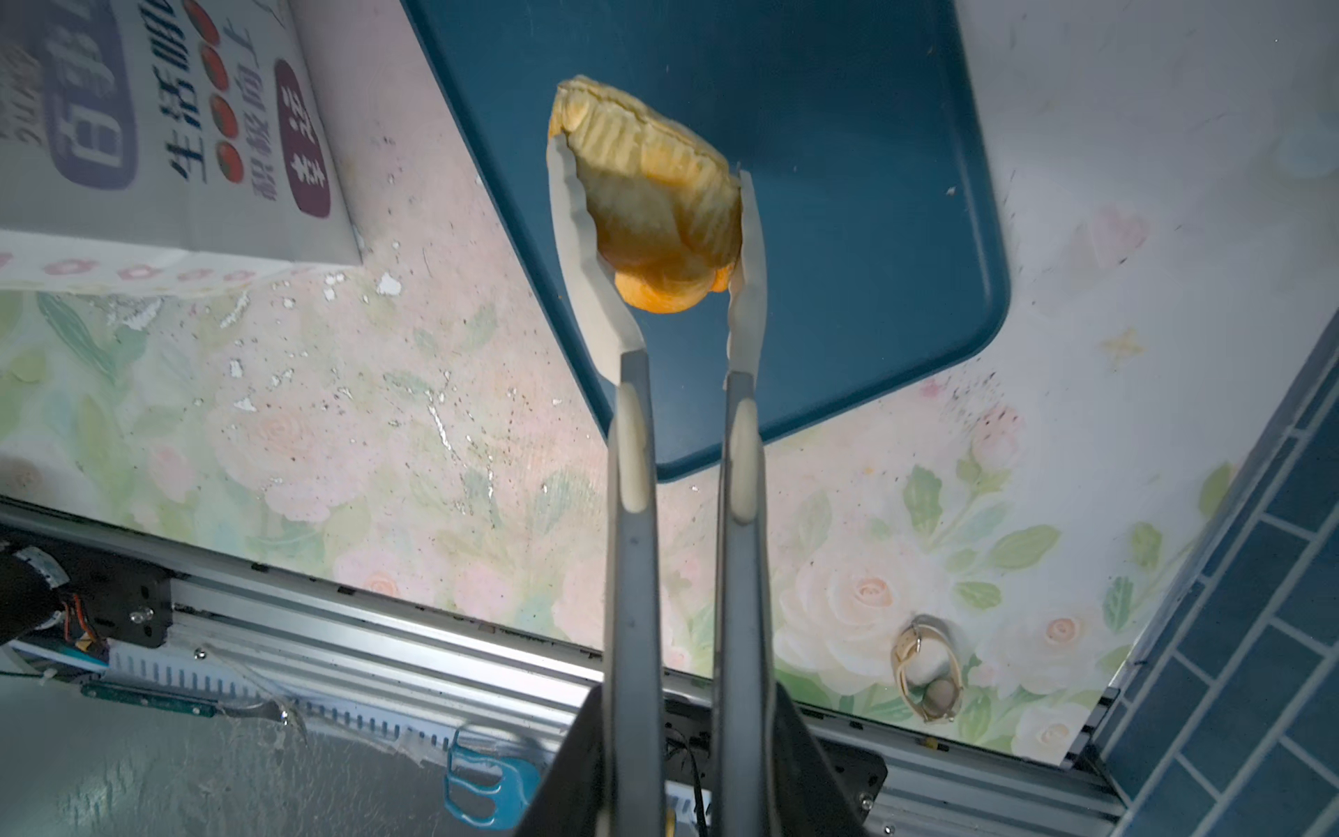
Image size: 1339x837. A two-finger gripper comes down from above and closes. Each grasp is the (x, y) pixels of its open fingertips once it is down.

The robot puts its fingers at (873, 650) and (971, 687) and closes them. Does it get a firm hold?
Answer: Yes

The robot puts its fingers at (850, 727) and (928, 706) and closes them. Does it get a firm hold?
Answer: No

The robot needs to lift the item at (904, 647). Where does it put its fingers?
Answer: [[879, 677], [967, 659]]

